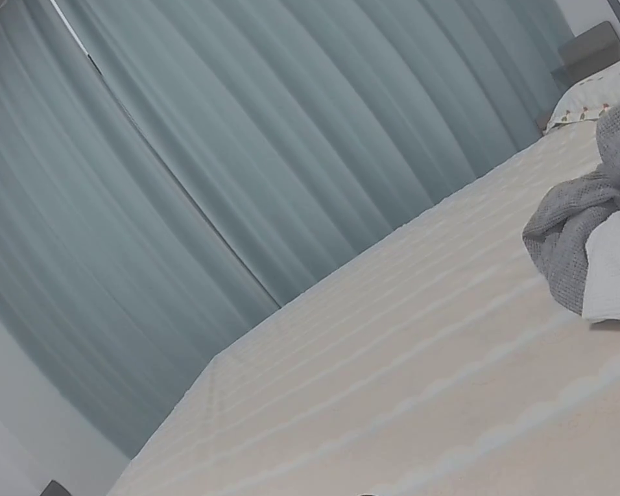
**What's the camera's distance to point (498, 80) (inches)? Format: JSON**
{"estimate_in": 46.5}

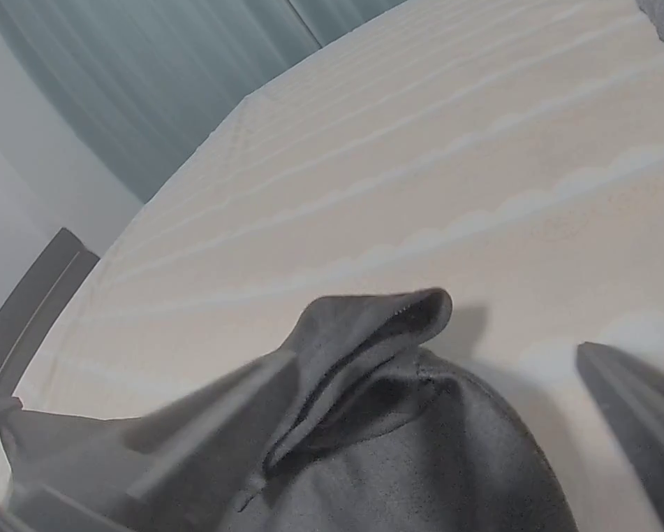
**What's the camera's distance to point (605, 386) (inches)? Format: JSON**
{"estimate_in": 3.1}

